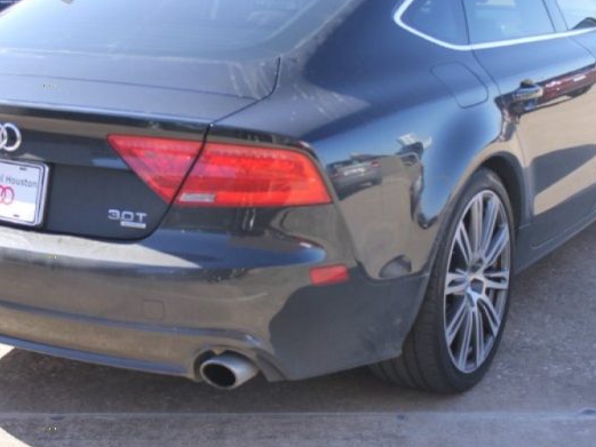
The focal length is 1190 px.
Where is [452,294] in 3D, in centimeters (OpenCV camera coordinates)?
(53, 24, 410)

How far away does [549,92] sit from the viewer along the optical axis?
4.68 meters

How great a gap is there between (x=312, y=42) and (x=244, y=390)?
1289 mm

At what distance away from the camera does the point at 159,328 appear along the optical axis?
3.42m

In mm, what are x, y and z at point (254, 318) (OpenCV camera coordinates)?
(-124, 271, 3389)

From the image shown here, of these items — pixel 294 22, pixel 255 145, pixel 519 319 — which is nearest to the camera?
pixel 255 145

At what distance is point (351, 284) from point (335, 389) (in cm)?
83

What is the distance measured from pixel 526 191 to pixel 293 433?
137 centimetres

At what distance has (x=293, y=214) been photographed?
336 cm

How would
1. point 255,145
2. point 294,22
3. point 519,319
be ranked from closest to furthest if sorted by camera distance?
point 255,145 → point 294,22 → point 519,319

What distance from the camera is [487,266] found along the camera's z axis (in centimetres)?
434

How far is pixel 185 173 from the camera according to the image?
11.0 feet

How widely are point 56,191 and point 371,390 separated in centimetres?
139

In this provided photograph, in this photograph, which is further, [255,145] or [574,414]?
[574,414]

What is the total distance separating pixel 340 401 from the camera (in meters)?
4.14

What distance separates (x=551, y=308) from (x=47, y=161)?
8.13 ft

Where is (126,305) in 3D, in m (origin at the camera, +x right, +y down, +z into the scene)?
(-0.50, 0.24, 3.43)

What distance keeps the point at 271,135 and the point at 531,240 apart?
1.76 m

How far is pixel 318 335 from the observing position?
350cm

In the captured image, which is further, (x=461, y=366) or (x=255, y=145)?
(x=461, y=366)

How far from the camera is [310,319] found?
3453 millimetres

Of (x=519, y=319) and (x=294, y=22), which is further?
(x=519, y=319)

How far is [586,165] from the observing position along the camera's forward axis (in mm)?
5126
